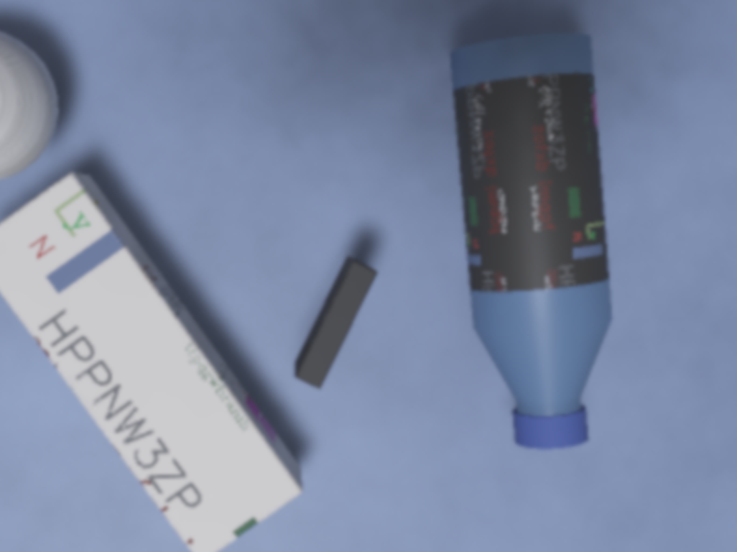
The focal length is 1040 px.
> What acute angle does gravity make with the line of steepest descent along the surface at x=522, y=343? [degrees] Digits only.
50
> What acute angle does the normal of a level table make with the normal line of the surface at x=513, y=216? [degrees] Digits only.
29
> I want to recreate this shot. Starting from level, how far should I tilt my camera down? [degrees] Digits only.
84
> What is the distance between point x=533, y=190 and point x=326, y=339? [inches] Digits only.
3.9
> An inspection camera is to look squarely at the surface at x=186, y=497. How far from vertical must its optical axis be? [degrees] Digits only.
0
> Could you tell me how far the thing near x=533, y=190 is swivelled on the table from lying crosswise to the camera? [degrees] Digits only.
85
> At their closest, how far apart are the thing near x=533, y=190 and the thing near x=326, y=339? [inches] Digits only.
1.5
